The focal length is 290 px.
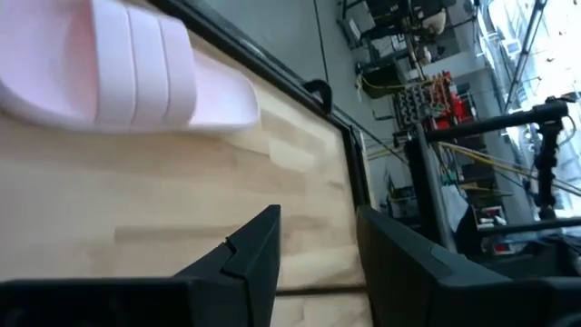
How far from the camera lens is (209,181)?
0.325 metres

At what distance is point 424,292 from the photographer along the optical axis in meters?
0.061

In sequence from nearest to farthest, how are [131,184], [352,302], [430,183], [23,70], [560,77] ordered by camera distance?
[23,70]
[131,184]
[352,302]
[430,183]
[560,77]

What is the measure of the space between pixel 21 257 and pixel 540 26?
5.172m

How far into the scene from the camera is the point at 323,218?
0.542 metres

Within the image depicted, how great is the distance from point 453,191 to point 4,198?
4.033 feet

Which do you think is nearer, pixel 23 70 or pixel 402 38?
pixel 23 70

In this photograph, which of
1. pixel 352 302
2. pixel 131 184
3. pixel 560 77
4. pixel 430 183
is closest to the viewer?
pixel 131 184

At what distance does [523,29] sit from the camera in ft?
12.442

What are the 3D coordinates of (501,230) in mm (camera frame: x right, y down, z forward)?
(693, 213, 967)

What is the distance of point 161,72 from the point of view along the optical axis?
0.748 ft

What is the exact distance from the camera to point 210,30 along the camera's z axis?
359 millimetres

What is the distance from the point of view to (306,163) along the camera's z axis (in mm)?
535

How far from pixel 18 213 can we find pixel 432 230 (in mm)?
967

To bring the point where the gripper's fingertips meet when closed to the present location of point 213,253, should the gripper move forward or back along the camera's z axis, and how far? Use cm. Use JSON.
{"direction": "back", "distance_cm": 4.2}

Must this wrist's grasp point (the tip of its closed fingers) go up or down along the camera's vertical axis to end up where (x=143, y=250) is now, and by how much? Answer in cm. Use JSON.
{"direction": "down", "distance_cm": 5.2}

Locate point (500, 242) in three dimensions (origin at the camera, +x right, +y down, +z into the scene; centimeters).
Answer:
(68.7, 25.4, 96.2)

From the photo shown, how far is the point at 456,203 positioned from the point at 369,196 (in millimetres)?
554

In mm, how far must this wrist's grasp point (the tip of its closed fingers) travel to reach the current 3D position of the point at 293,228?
348

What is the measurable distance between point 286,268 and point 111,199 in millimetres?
251

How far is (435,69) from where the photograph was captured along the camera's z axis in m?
4.396

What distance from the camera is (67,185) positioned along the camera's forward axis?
0.686ft

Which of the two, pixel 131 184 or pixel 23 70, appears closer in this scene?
pixel 23 70

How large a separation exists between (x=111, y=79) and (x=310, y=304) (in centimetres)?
38.9

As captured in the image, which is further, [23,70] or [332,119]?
[332,119]

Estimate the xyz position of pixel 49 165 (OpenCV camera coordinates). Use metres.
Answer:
(-0.170, 0.000, 0.203)

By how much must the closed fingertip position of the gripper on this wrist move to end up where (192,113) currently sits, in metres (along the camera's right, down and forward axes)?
(-0.095, -0.063, 0.137)
